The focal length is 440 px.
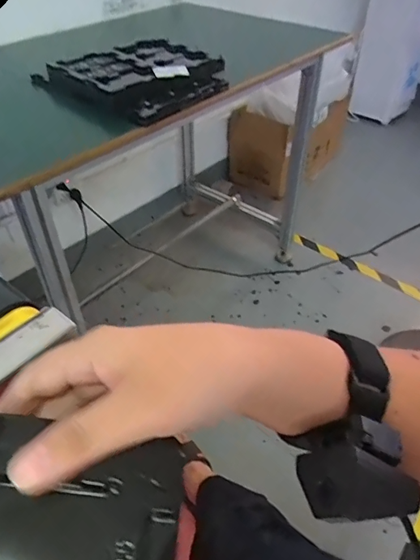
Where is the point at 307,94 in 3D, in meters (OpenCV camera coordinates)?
(0.254, -0.484, 1.154)

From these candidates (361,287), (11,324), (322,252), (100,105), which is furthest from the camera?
(322,252)

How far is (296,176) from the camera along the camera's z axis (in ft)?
4.597

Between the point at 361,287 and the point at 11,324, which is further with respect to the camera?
the point at 361,287

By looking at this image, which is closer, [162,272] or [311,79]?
[311,79]

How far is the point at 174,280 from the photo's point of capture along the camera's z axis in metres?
1.537

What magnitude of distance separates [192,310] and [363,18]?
150.6 cm

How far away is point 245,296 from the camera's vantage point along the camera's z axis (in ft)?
4.987

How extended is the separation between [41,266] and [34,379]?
59.6 cm

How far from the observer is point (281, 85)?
4.975 feet

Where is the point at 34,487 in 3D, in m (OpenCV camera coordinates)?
(-0.070, 0.083, 0.176)

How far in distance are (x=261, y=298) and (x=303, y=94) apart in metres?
0.659

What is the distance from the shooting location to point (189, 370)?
20.2 centimetres

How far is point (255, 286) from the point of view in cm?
151.0

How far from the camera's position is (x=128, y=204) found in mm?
1584

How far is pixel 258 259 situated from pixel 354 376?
4.722ft

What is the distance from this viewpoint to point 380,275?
1541mm

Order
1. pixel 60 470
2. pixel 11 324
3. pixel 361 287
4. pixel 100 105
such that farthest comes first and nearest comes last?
1. pixel 361 287
2. pixel 100 105
3. pixel 11 324
4. pixel 60 470

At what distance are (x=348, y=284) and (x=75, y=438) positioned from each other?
146.4 centimetres

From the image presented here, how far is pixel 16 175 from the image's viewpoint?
1.026 metres

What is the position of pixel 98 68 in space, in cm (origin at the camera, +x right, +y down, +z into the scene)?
(-20.9, -39.5, 82.4)

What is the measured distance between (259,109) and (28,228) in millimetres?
1247

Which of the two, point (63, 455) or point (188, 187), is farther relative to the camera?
point (188, 187)
